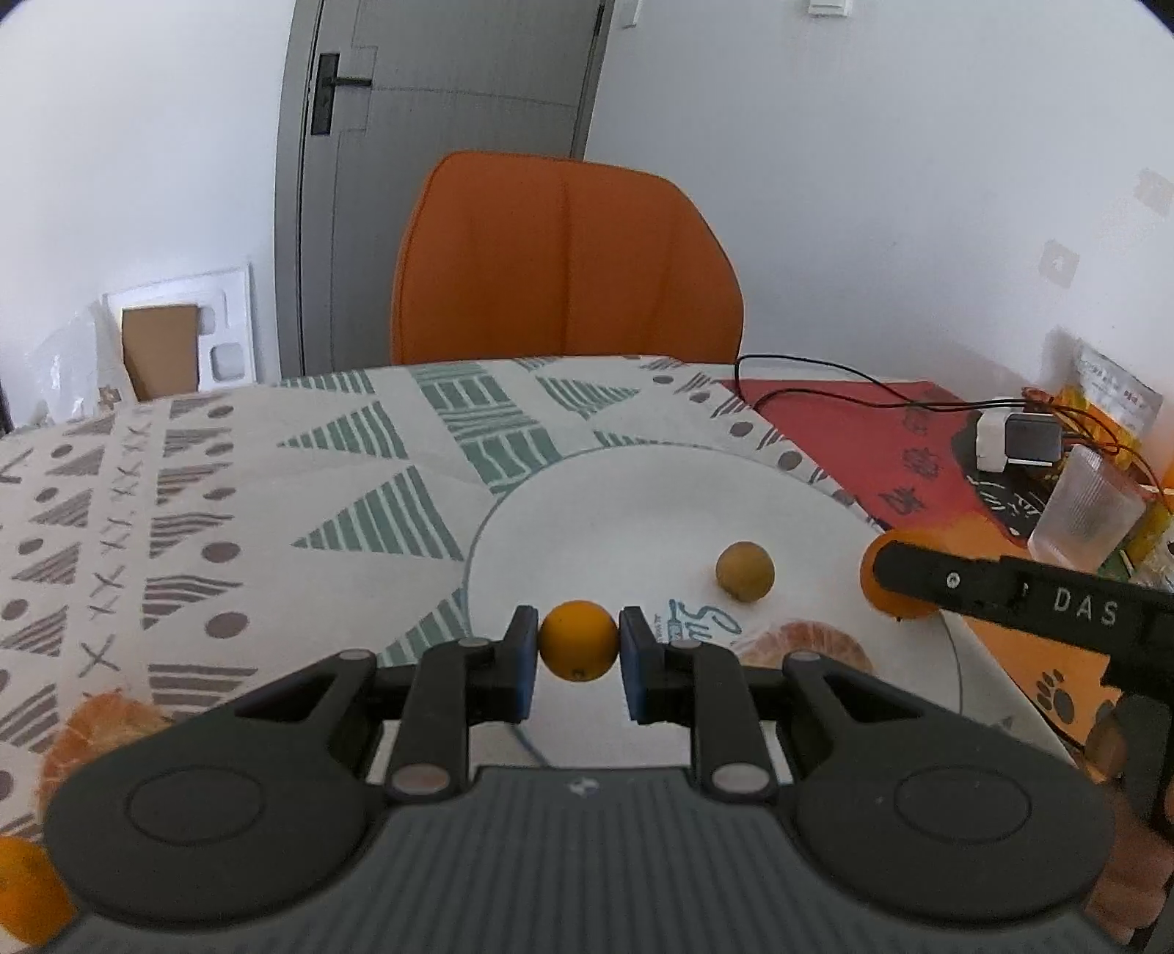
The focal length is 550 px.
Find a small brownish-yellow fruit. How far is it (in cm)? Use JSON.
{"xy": [745, 571], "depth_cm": 23.6}
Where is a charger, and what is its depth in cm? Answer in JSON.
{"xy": [1015, 436], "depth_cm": 42.3}
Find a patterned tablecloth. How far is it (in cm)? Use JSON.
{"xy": [219, 514], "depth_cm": 22.7}
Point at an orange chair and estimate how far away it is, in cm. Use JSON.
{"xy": [565, 257], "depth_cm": 65.5}
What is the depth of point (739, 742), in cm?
6.8
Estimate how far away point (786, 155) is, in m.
0.833
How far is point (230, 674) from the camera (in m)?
0.164
